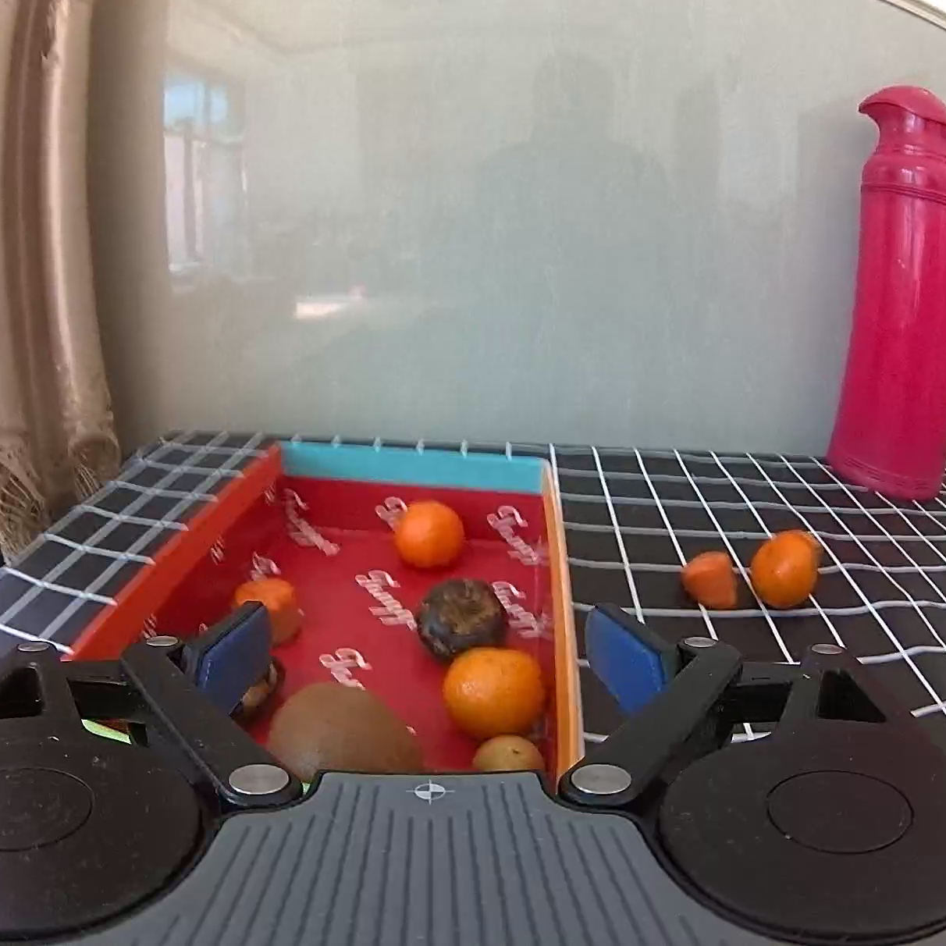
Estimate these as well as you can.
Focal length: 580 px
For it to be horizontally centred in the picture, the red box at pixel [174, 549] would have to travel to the right.
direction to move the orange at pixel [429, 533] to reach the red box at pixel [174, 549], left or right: left
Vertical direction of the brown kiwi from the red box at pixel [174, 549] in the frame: down
